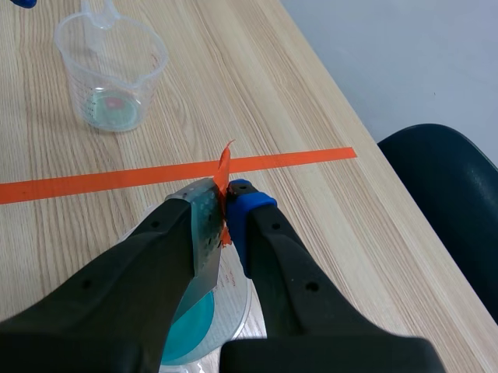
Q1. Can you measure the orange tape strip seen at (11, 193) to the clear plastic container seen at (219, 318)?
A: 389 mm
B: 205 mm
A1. B: 205 mm

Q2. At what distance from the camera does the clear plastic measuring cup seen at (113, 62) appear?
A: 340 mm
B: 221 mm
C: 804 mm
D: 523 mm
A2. A: 340 mm

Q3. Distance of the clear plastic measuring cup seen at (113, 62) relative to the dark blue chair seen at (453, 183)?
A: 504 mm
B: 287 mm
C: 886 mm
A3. A: 504 mm

